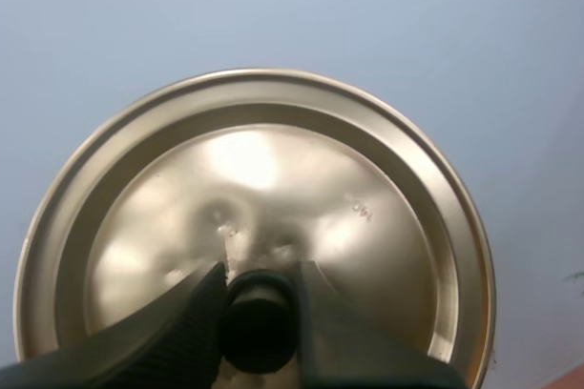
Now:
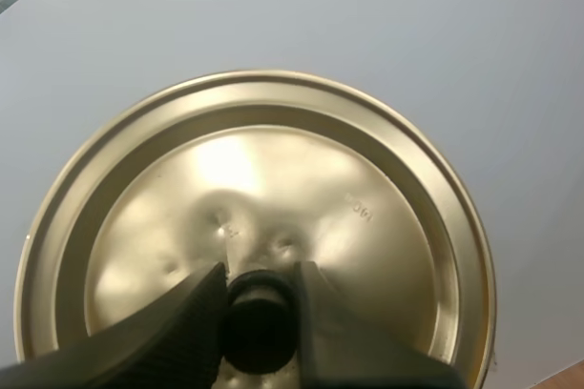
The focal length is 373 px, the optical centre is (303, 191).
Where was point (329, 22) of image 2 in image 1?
[275, 42]
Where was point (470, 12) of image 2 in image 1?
[413, 51]
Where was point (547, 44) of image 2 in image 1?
[482, 89]
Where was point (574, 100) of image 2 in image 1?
[507, 145]
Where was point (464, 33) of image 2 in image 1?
[406, 70]
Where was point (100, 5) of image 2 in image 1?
out of view
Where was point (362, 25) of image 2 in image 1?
[307, 49]
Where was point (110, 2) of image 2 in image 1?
out of view
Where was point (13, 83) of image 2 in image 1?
out of view
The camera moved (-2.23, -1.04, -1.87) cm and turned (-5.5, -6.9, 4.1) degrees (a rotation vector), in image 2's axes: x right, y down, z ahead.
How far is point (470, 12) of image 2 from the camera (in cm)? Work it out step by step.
Match in image 1: (413, 51)
Lens distortion: small
Without the rotation = (413, 51) rotated by (5.5, 6.9, -4.1) degrees = (457, -9)
Disparity in y = -9 - 12 = -21 px
Pixels from centre = -9 - 191 = -200 px
Depth = (focal length × move down - pixels from centre × move ahead) / disparity = (373 × (-1.04) - (-200) × (-1.87)) / (-21) = (-387.92 - 374) / (-21) = -761.92 / (-21) = 36.3 cm
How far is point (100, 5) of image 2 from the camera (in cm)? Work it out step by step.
Match in image 1: out of view, so can't triangulate
Depth by eye ≈ 32.8 cm
